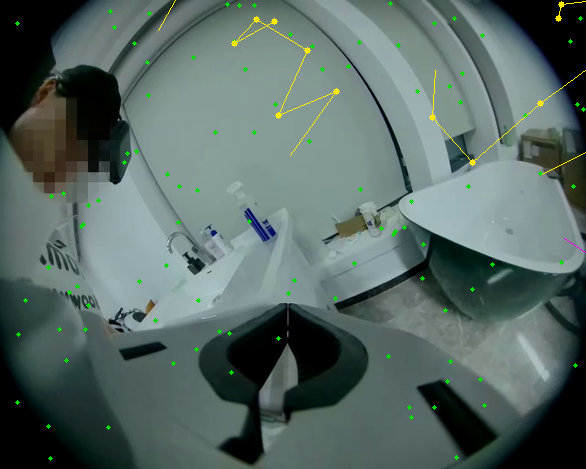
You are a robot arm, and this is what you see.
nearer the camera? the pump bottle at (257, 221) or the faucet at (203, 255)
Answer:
the pump bottle
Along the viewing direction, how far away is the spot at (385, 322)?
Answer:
0.682 m
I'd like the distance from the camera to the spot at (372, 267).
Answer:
0.760 m
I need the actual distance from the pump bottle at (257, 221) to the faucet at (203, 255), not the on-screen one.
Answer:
0.433 m
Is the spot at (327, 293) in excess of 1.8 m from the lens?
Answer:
nope
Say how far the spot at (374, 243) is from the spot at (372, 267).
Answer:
0.168 m
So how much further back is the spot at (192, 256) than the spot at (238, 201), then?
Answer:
0.268 m
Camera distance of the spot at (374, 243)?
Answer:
0.700 m
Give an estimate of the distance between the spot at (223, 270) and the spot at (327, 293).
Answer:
0.650 m
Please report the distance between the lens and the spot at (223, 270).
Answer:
0.630 m
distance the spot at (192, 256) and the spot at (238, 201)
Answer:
0.535 m
